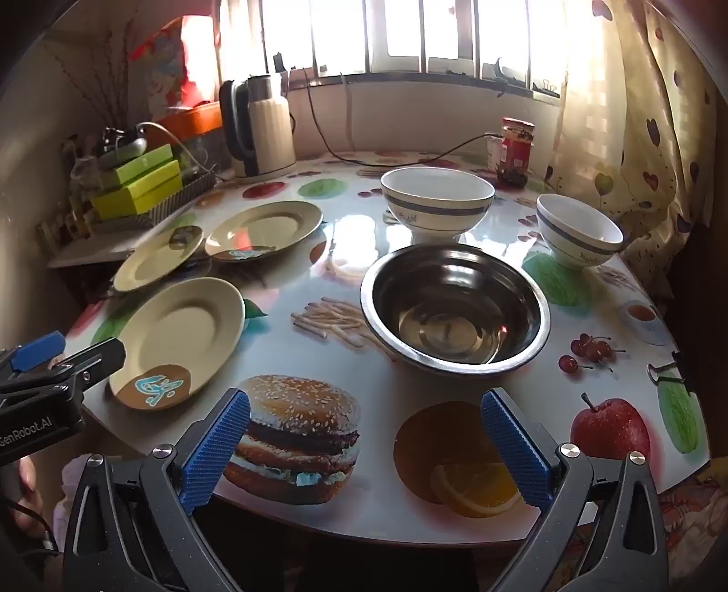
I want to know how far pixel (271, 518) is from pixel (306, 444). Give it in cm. 5.0 centimetres
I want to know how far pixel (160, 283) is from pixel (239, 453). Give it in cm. 24.8 centimetres
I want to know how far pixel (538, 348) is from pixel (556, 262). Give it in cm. 18.9 centimetres
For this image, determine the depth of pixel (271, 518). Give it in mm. 114 millimetres
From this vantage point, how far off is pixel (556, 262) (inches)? 10.3 inches
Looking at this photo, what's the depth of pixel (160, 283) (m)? 0.274 metres
